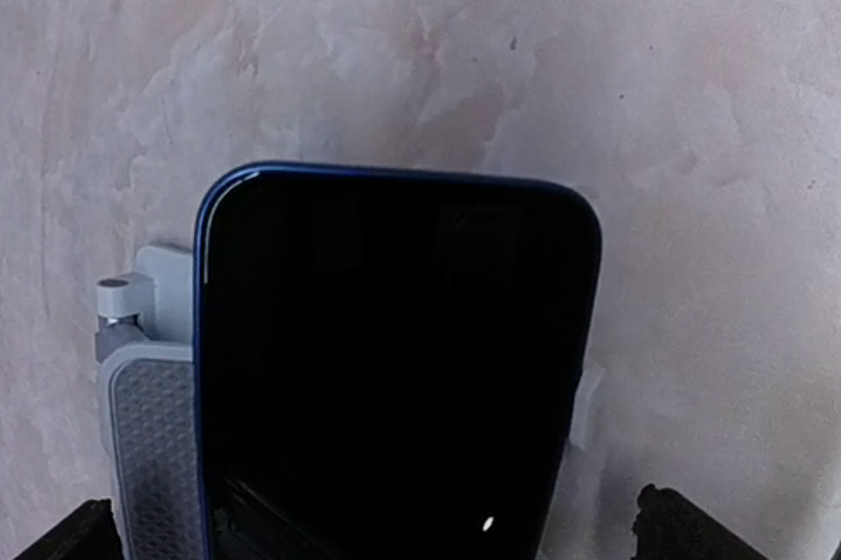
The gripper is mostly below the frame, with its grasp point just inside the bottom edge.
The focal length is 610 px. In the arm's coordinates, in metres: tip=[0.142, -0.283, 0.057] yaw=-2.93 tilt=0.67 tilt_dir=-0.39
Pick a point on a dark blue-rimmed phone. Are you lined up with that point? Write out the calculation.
Dark blue-rimmed phone: at (396, 407)
Going straight down, the gripper lands at: (413, 507)
Offset right in the image ≈ -0.003 m
Offset up in the image ≈ 0.020 m
Image right, in the arm's axes = (cos(yaw), sin(yaw)) = (cos(-2.93), sin(-2.93)) = (-0.978, -0.210)
Image up, in the arm's axes = (-sin(yaw), cos(yaw)) = (0.210, -0.978)
Move = offset right * image right + offset up * image up = -0.003 * (-0.978, -0.210) + 0.020 * (0.210, -0.978) = (0.007, -0.019) m
Target = tip + move = (0.142, -0.283) + (0.007, -0.019) = (0.149, -0.302) m
Length of the move = sqrt(0.007^2 + (-0.019)^2) = 0.02025 m
Lined up (within 0.02 m)? 0.02025 >= 0.02, so no
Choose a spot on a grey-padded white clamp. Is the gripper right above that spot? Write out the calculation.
Grey-padded white clamp: at (155, 476)
Going straight down, the gripper lands at: (413, 507)
Offset right in the image ≈ -0.047 m
Offset up in the image ≈ 0.002 m
Image right, in the arm's axes = (cos(yaw), sin(yaw)) = (cos(-2.93), sin(-2.93)) = (-0.978, -0.210)
Image up, in the arm's axes = (-sin(yaw), cos(yaw)) = (0.210, -0.978)
Move = offset right * image right + offset up * image up = -0.047 * (-0.978, -0.210) + 0.002 * (0.210, -0.978) = (0.046, 0.008) m
Target = tip + move = (0.142, -0.283) + (0.046, 0.008) = (0.188, -0.275) m
Length of the move = sqrt(0.046^2 + 0.008^2) = 0.047 m
Lined up (within 0.02 m)? 0.047 >= 0.02, so no
